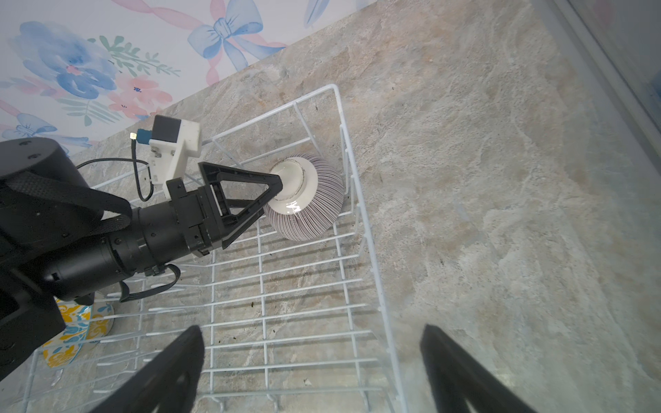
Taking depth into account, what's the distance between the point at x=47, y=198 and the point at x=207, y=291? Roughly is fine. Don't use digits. Twenty-five centimetres
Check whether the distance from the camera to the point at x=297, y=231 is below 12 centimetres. No
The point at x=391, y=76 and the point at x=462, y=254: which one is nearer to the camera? The point at x=462, y=254
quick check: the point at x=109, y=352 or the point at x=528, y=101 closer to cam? The point at x=528, y=101
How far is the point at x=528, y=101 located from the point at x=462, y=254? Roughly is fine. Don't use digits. Nineteen centimetres
